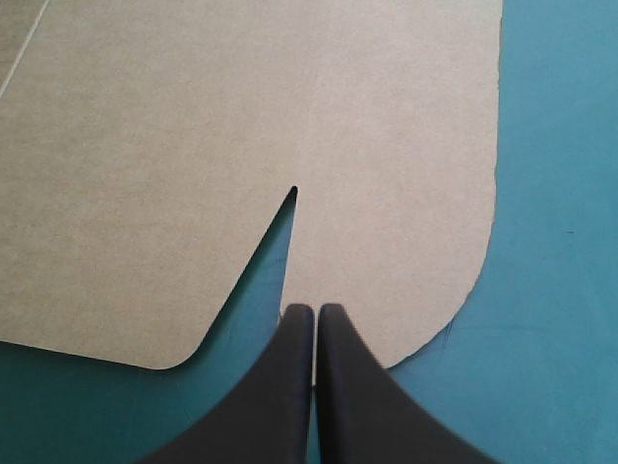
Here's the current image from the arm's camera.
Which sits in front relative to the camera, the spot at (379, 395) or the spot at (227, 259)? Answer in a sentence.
The closer one is the spot at (379, 395).

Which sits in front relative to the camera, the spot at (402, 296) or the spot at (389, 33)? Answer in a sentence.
The closer one is the spot at (402, 296).

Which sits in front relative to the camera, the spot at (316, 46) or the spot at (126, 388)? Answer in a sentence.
The closer one is the spot at (126, 388).

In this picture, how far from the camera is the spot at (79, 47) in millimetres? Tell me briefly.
Depth: 289 millimetres.

